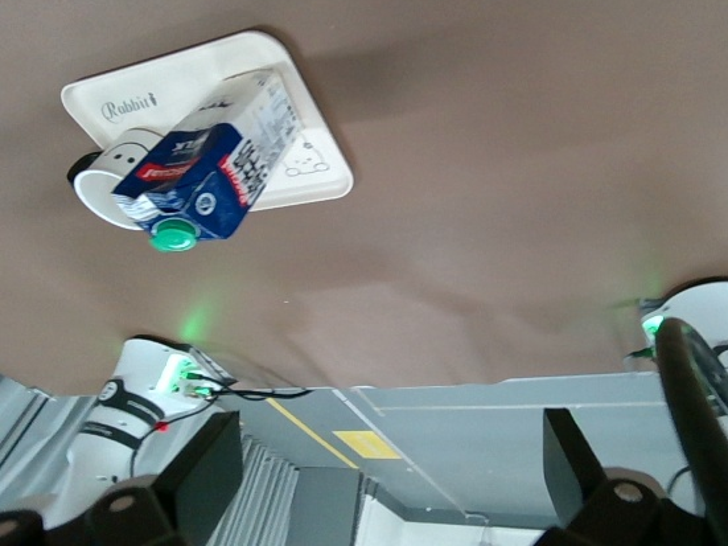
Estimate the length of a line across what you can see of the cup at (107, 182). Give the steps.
Actual size ~ 9.7 cm
Opposite edges: (100, 216), (119, 137)
Apparent size = sqrt((119 - 100)**2 + (216 - 137)**2) = 81 px
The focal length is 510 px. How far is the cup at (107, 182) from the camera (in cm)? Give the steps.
Distance from the camera = focal length * actual size / apparent size = 510 * 9.7 / 81 = 61.1 cm
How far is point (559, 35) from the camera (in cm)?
45.3
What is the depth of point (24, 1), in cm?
51.1
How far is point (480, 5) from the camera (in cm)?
44.5
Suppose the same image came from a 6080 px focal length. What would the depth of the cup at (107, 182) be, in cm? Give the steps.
Distance from the camera = focal length * actual size / apparent size = 6080 * 9.7 / 81 = 728.1 cm
